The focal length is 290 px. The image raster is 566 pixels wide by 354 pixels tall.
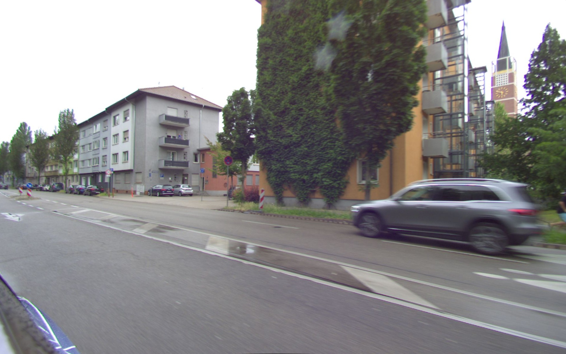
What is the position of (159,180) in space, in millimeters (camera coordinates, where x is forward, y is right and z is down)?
(39465, -16053, 558)

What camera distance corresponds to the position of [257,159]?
848 inches

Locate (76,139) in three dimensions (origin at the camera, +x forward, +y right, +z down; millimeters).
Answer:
(53921, -37067, -6533)

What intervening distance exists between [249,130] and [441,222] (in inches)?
478

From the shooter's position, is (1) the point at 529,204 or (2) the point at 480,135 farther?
(2) the point at 480,135

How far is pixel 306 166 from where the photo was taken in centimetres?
1876

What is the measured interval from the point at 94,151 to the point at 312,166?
50.0 meters

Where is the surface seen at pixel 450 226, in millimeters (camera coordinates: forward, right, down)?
(6927, 4047, 1154)

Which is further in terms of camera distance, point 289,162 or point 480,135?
point 480,135

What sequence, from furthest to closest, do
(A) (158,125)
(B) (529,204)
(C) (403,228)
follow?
(A) (158,125) → (C) (403,228) → (B) (529,204)

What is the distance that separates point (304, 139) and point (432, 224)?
1270cm

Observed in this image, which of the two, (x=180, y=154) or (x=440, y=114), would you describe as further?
(x=180, y=154)

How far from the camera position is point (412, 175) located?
1613 cm

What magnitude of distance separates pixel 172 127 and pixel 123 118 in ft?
30.5

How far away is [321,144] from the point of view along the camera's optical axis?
18.2 m

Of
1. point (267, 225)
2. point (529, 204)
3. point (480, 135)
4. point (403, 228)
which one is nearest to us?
point (529, 204)

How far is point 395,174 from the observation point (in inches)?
612

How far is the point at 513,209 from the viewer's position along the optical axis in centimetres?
614

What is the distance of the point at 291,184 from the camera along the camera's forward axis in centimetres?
1975

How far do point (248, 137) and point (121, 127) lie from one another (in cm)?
3407

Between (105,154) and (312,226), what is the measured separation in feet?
159

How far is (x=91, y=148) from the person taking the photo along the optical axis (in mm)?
54622

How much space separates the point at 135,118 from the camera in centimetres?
4099
